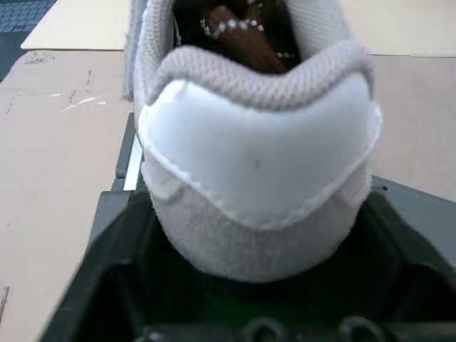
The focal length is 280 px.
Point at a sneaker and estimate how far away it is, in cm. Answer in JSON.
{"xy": [239, 201], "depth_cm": 5.2}
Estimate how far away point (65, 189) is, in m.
0.189
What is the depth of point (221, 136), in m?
0.051
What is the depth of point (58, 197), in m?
0.185
